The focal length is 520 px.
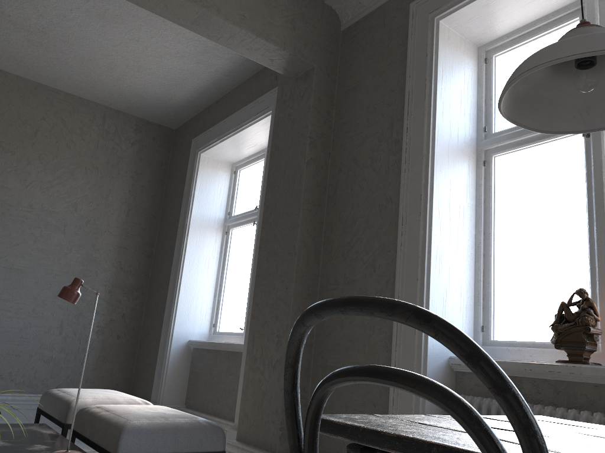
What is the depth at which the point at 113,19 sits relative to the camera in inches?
163

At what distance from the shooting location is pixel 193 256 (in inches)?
203

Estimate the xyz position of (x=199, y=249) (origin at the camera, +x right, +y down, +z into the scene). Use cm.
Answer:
(-124, 23, 521)

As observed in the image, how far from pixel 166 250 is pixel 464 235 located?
361cm

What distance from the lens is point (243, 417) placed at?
3316 mm

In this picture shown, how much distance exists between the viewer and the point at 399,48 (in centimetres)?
323

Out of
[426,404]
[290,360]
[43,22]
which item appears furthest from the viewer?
[43,22]

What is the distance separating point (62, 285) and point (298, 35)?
3479 millimetres

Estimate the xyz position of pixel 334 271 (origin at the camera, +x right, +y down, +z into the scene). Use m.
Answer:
(0.06, 0.28, 3.24)

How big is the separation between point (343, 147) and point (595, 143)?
4.96ft

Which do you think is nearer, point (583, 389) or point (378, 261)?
point (583, 389)

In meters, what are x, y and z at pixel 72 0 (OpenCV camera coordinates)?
(-1.91, -1.71, 3.96)

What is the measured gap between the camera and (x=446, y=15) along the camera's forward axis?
2954 millimetres

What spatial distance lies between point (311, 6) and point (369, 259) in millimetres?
1866

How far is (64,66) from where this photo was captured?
194 inches

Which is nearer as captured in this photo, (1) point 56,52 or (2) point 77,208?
(1) point 56,52

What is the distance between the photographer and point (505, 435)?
38.7 inches

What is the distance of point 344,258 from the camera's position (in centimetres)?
319

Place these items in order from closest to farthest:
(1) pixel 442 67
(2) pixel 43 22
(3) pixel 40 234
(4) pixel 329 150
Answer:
(1) pixel 442 67
(4) pixel 329 150
(2) pixel 43 22
(3) pixel 40 234

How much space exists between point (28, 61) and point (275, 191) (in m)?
3.05

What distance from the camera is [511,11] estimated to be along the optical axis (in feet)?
9.39

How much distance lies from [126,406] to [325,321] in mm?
1258

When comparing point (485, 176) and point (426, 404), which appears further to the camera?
point (485, 176)
